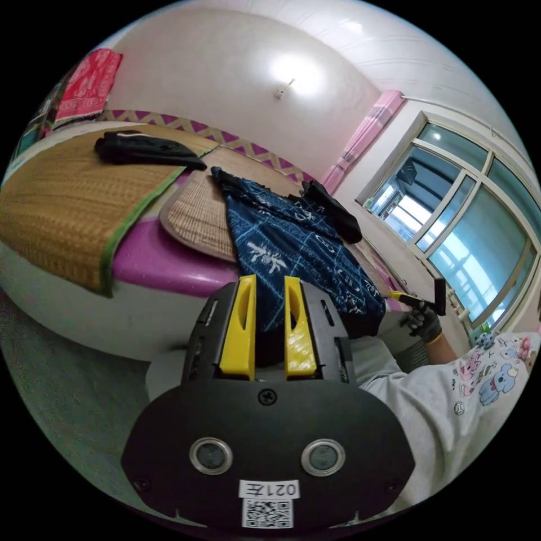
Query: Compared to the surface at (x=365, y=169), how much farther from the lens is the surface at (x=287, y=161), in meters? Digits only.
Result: 0.30
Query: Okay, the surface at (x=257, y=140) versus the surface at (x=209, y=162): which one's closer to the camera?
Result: surface at (x=209, y=162)
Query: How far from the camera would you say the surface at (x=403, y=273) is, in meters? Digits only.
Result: 1.21
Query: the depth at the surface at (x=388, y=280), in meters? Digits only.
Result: 0.88
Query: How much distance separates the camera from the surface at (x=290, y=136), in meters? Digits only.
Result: 1.62
